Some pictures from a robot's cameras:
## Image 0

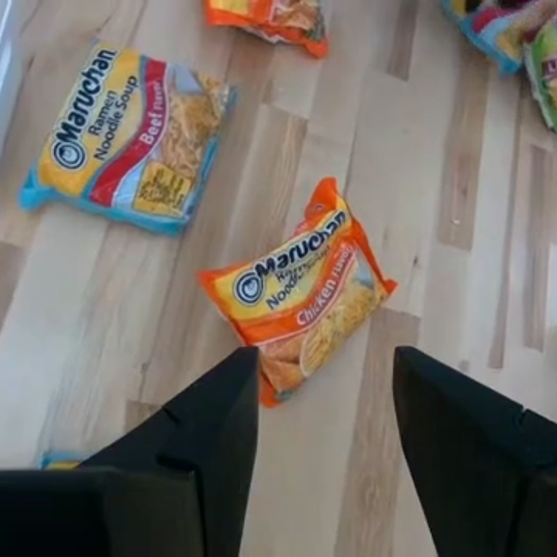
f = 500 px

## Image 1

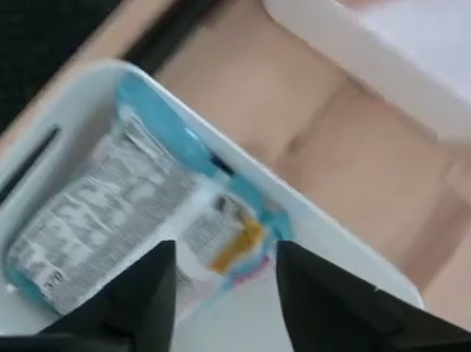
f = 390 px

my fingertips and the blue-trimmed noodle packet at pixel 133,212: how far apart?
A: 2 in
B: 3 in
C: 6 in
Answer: B
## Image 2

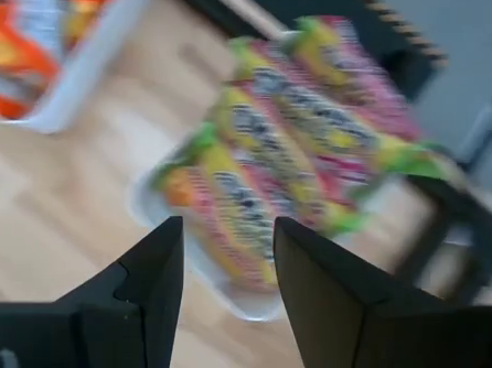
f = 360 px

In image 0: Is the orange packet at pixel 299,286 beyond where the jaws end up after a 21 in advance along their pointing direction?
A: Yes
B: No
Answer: B
